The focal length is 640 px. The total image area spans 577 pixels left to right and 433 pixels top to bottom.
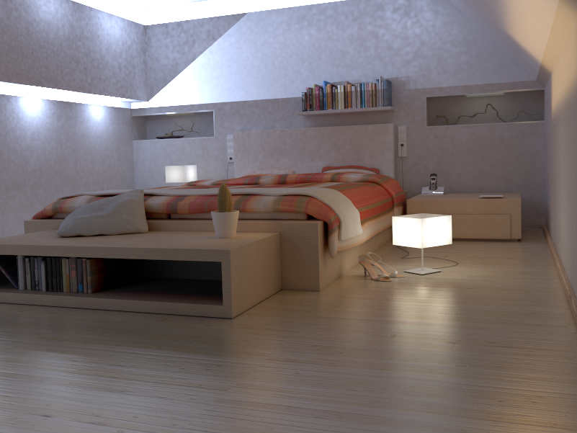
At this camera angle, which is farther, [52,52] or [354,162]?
[354,162]

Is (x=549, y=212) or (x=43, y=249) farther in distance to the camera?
(x=549, y=212)

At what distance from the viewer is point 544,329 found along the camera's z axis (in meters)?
2.53

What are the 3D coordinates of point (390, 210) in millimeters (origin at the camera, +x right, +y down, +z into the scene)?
(772, -45, 4908)

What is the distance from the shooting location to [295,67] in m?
6.40

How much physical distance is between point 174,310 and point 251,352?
700 millimetres

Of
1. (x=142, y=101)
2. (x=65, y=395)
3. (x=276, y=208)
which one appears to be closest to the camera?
(x=65, y=395)

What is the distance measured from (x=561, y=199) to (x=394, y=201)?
5.16 ft

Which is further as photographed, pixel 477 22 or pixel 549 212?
pixel 477 22

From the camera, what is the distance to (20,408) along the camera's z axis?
5.98ft

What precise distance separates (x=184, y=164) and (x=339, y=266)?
3612mm

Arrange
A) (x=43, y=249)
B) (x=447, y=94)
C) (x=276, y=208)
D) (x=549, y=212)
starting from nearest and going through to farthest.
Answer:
(x=43, y=249), (x=276, y=208), (x=549, y=212), (x=447, y=94)

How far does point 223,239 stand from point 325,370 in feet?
3.92

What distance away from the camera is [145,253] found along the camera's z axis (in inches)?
115

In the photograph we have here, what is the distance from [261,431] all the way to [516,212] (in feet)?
12.6

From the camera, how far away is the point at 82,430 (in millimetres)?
1664

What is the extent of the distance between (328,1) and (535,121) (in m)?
2.24

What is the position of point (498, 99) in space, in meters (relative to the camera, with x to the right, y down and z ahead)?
(1.98, -1.10, 6.09)

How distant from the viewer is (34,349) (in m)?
2.40

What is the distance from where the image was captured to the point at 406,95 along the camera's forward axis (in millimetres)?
6070

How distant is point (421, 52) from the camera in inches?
236

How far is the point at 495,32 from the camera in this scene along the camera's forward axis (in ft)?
16.8

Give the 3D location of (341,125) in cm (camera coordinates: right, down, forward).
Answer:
(52, -89, 630)
